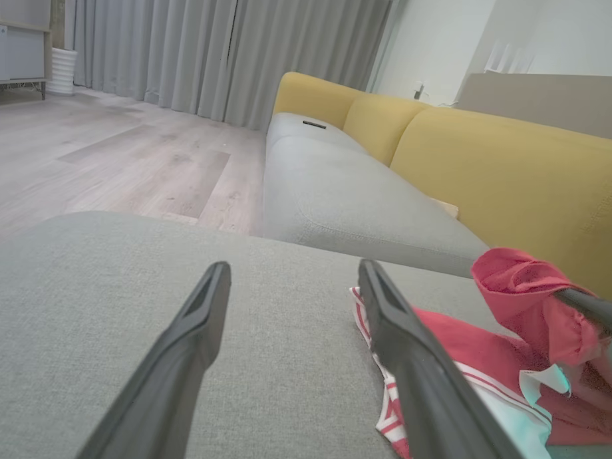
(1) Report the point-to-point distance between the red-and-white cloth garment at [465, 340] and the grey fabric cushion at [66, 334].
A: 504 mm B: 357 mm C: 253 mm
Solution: B
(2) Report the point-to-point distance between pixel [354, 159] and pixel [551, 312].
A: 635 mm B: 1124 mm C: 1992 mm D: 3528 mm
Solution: B
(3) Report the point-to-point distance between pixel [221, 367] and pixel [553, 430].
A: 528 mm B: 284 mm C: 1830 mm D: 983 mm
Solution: B
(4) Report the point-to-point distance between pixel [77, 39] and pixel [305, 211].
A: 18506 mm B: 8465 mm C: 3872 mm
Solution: C
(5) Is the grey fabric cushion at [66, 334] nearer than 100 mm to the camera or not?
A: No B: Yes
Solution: A
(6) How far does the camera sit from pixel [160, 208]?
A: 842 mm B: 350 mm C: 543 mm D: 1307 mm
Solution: D
